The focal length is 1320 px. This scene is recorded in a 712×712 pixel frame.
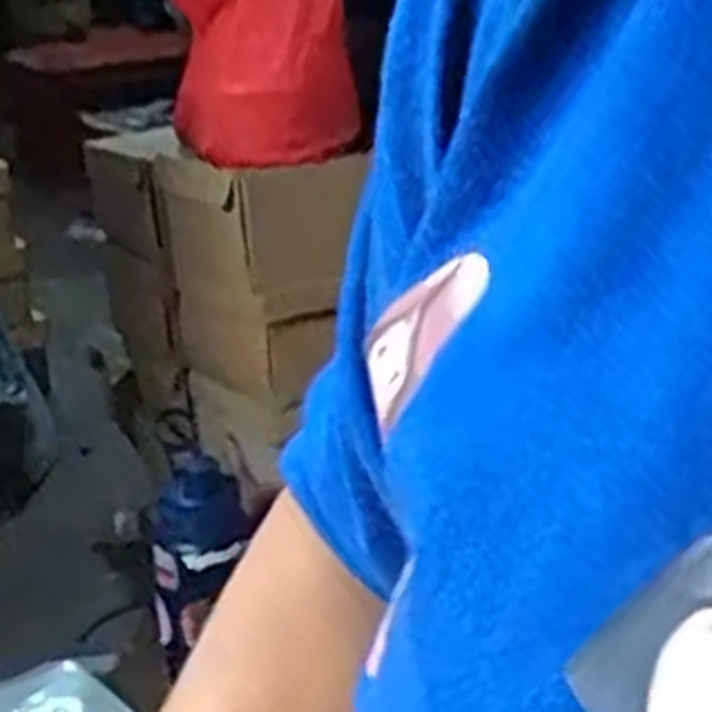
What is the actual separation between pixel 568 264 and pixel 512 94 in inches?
1.45

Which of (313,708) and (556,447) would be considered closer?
(556,447)

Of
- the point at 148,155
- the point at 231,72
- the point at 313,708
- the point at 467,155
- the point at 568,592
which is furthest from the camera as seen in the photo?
the point at 148,155

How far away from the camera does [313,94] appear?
1119mm

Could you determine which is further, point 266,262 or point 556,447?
point 266,262

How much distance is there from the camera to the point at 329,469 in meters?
0.342

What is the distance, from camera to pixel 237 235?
43.95 inches

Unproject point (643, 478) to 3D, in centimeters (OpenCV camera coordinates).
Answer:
(3.7, 1.6, 16.7)

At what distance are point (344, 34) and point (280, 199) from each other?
0.492ft

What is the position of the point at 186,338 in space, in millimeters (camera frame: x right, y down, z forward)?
(-161, -17, 1264)

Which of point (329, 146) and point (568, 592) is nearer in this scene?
point (568, 592)

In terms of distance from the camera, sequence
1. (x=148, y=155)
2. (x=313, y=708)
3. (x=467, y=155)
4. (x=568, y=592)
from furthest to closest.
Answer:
1. (x=148, y=155)
2. (x=313, y=708)
3. (x=467, y=155)
4. (x=568, y=592)

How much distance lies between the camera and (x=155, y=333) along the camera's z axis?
4.268 ft

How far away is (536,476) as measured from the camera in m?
0.177

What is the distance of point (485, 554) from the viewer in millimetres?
176

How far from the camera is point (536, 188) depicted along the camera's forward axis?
0.678 ft

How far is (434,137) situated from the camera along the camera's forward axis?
234 mm

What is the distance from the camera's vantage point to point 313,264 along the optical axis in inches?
45.01

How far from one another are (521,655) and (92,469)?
1.662m

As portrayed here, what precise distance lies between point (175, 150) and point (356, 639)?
910 mm

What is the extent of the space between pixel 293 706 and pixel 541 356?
0.693ft

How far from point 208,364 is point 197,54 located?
0.927 ft

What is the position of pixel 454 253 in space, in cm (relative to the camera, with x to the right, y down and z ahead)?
(1.7, -1.8, 22.8)
